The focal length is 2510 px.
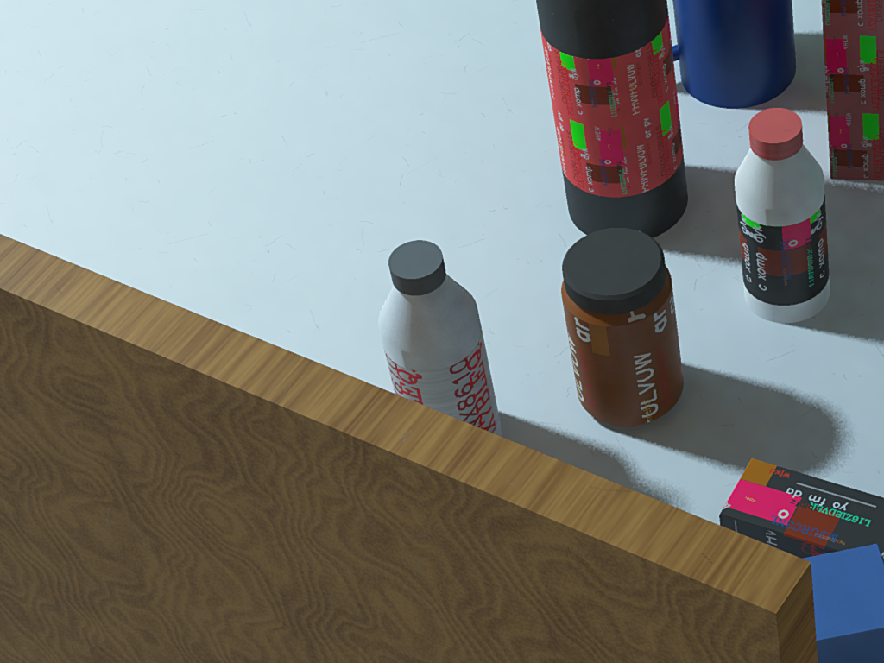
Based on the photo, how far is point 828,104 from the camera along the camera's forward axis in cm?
152.8

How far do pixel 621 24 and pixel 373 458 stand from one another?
2.379ft

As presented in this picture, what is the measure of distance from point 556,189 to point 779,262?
0.648 ft

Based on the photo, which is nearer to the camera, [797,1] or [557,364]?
[557,364]

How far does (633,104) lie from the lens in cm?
148.1

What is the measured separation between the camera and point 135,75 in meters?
1.748

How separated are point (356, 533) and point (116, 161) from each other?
93.1 cm

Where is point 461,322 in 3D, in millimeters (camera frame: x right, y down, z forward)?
(11, -5, 1380)

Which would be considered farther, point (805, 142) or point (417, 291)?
point (805, 142)

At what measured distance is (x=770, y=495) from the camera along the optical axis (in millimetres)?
1353

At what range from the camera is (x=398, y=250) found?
1.372 meters

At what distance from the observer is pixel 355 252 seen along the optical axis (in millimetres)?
1591

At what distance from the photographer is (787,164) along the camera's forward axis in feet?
4.650

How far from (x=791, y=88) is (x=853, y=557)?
45.7cm

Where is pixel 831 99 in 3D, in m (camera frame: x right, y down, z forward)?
(0.237, -0.141, 1.524)

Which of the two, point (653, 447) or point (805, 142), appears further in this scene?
point (805, 142)

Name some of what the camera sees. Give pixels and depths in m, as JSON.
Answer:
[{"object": "jar", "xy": [621, 326], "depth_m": 1.388}]

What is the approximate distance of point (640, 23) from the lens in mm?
1443
